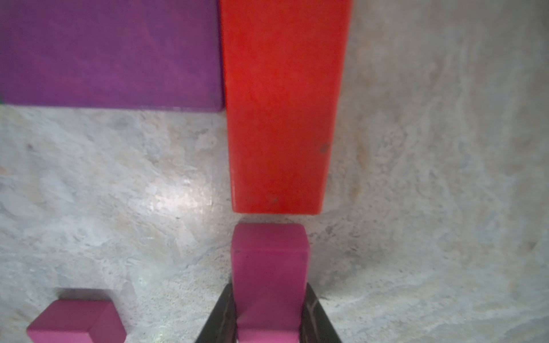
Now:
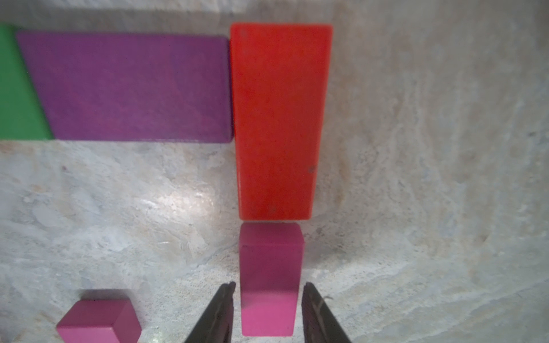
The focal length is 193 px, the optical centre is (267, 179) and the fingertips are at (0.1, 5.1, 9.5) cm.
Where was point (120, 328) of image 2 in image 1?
[99, 334]
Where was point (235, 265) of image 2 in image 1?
[229, 267]
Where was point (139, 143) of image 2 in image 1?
[114, 117]
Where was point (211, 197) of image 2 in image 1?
[202, 186]
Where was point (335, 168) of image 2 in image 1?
[352, 153]
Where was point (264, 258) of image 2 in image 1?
[261, 262]
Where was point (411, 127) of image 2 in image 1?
[451, 101]
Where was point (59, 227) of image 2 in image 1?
[29, 216]
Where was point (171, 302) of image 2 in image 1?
[158, 306]
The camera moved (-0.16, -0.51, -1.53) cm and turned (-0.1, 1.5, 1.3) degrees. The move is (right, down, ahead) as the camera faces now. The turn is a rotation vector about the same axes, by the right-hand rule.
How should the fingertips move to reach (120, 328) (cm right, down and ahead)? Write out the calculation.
Match in image 1: (99, 334)
Lens distortion: small
Corrected for the turn = (99, 334) rotated by (0.1, -1.5, -1.3) degrees = (94, 341)
Disparity in x = 94 - 120 = -26 px
Pixels from centre = 94 - 267 = -173 px
Depth = (focal length × move right - pixels from centre × move ahead) / disparity = (193 × (-0.16) - (-173) × (-1.53)) / (-26) = (-30.88 - 264.69) / (-26) = -295.57 / (-26) = 11.4 cm
Right of the camera ≈ -8.7 cm
Down from the camera ≈ 8.2 cm
Offset = (right, down, depth) - fingertips = (-8.7, 8.2, 11.4) - (0.1, 5.1, 9.5) = (-8.8, 3.1, 1.9) cm
Would the fingertips close on that exact spot? no
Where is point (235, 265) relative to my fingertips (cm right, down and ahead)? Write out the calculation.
Match in image 1: (229, 267)
Lens distortion: small
Corrected for the turn = (229, 267) rotated by (0.1, -1.5, -1.3) degrees = (226, 268)
Disparity in x = 226 - 235 = -9 px, too small to triangulate
Estimated depth ≈ 10.8 cm
Right of the camera ≈ -1.8 cm
Down from the camera ≈ 4.5 cm
Offset = (right, down, depth) - fingertips = (-1.8, 4.5, 10.8) - (0.1, 5.1, 9.5) = (-1.9, -0.6, 1.3) cm
Would the fingertips close on that exact spot? maybe
